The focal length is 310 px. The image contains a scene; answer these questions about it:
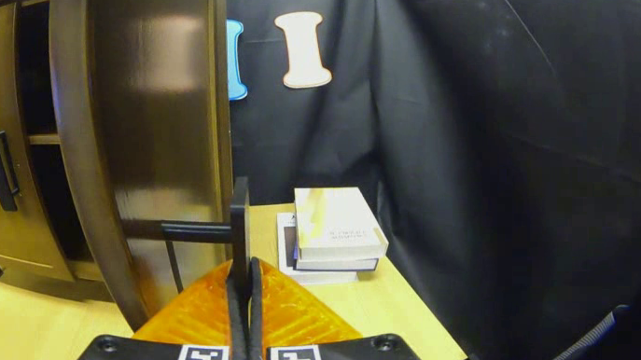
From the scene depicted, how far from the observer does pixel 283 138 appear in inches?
11.58

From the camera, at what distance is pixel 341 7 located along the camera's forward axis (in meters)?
0.260

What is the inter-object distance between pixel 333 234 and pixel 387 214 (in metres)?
0.174

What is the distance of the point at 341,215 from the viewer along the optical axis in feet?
0.551

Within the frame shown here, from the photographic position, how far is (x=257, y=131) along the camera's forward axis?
11.22 inches

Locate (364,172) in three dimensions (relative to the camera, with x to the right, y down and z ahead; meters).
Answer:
(0.048, -0.009, 0.320)

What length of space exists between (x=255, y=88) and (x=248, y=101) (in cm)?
1.6

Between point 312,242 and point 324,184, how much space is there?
0.183m

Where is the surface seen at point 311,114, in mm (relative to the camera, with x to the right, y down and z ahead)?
(-8, -74, 292)

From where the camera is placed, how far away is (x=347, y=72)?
0.936 feet

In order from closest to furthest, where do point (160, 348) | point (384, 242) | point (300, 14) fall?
point (160, 348) < point (384, 242) < point (300, 14)

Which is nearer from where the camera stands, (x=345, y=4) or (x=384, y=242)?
(x=384, y=242)

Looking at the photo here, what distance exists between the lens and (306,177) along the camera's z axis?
318mm

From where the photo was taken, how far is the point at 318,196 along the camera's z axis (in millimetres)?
193

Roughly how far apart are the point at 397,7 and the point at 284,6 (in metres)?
0.114

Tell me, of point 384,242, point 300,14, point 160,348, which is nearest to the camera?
point 160,348

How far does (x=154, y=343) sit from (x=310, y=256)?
3.59 inches

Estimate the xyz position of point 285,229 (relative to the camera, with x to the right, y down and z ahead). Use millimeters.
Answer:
(-22, 37, 191)

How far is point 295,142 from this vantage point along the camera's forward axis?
0.298m

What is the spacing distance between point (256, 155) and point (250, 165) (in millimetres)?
13

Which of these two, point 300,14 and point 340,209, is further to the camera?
point 300,14

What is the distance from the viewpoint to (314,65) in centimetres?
27.5
